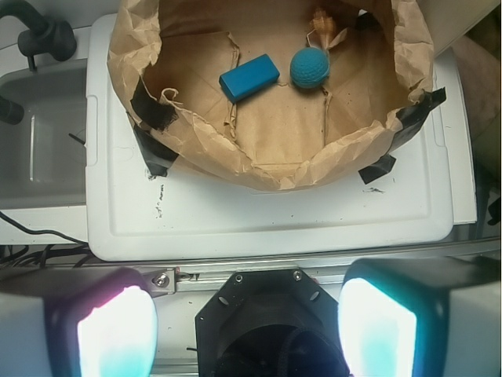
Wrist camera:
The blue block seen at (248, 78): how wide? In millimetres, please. Probably around 32 millimetres.
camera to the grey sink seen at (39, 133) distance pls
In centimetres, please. The grey sink seen at (39, 133) sits about 29.9 centimetres away.
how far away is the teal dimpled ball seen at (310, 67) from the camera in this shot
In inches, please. The camera is 10.1 inches from the teal dimpled ball seen at (310, 67).
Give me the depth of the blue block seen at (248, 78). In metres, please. The blue block seen at (248, 78) sits about 0.274 metres away.
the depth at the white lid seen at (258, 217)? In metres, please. The depth is 0.280 metres.
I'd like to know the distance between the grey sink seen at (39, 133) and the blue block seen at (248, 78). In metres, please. About 0.259 metres.
